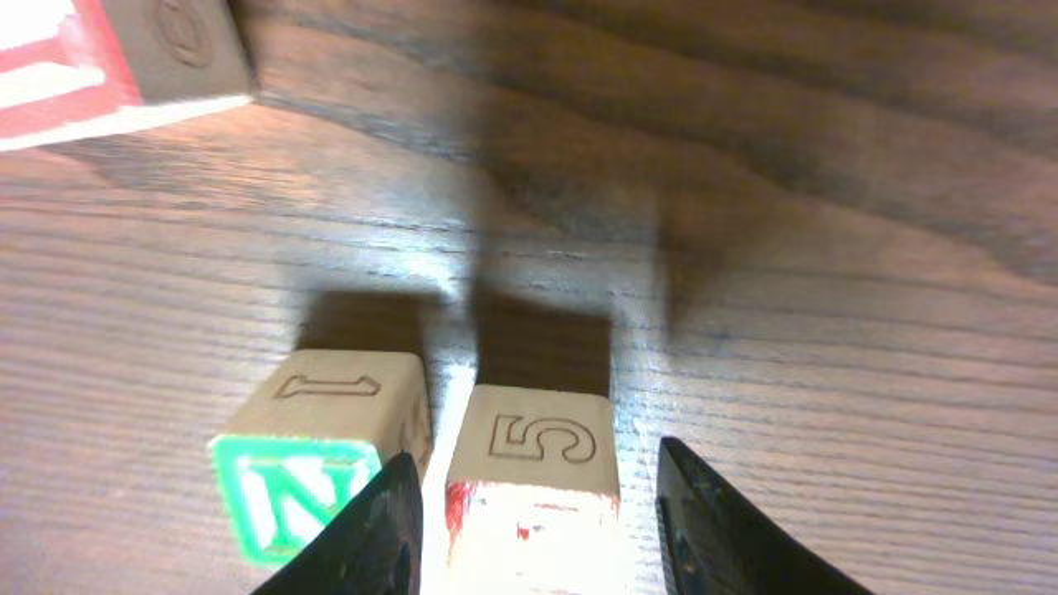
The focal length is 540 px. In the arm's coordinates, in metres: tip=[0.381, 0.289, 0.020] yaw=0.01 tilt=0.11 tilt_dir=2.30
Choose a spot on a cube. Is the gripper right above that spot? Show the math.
Cube: at (336, 414)
Where the gripper would land: (522, 491)
Offset right in the picture ≈ -0.033 m
Offset up in the picture ≈ 0.012 m
Picture right, in the arm's axes = (cos(yaw), sin(yaw)) = (cos(0.01), sin(0.01)) = (1.000, 0.010)
Picture up, in the arm's axes = (-sin(yaw), cos(yaw)) = (-0.010, 1.000)
Move = offset right · picture right + offset up · picture up = -0.033 · (1.000, 0.010) + 0.012 · (-0.010, 1.000) = (-0.033, 0.012) m
Target = tip + move = (0.381, 0.289) + (-0.033, 0.012) = (0.348, 0.301) m
Distance to move = √((-0.033)² + 0.012²) = 0.035 m
Lined up (within 0.02 m)? 0.035 ≥ 0.02, so no
